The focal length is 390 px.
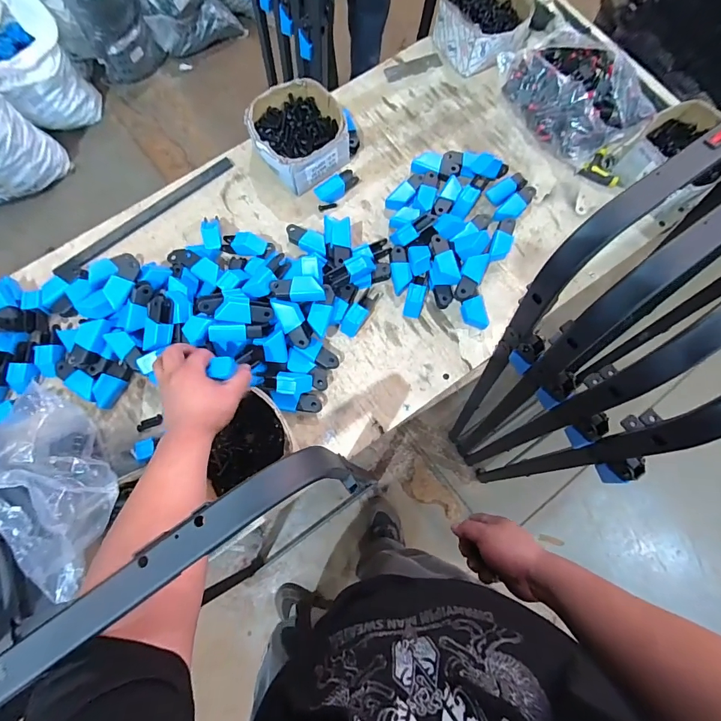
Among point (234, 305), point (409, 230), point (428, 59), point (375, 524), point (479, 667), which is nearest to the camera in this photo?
point (479, 667)

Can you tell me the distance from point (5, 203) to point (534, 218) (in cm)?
213.5

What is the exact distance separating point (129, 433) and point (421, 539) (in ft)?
3.37

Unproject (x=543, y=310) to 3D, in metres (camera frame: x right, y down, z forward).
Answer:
(0.220, -0.060, 0.472)

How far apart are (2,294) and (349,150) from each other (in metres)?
0.65

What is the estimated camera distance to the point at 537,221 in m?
0.76

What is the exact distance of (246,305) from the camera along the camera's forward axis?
1.951 feet

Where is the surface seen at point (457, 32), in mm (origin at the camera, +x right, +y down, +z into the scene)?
(199, -674, 806)

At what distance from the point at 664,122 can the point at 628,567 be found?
1419mm

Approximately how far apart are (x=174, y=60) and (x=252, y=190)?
1839mm

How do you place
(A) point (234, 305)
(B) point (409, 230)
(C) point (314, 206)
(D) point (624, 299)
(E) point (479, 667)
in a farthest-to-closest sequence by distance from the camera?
1. (C) point (314, 206)
2. (B) point (409, 230)
3. (A) point (234, 305)
4. (D) point (624, 299)
5. (E) point (479, 667)

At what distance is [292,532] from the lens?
1.34 meters

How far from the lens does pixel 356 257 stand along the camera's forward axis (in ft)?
2.23

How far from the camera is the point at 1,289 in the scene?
0.66 meters

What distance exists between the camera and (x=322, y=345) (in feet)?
2.15

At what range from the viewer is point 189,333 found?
618mm

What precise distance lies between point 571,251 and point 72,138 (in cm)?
230.4

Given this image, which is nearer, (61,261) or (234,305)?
(234,305)

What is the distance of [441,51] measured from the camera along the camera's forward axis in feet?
2.80

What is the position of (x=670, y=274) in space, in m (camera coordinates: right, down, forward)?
(0.294, -0.081, 0.371)

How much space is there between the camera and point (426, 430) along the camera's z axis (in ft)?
4.69

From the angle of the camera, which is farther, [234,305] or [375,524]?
[375,524]

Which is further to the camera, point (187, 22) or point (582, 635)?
point (187, 22)
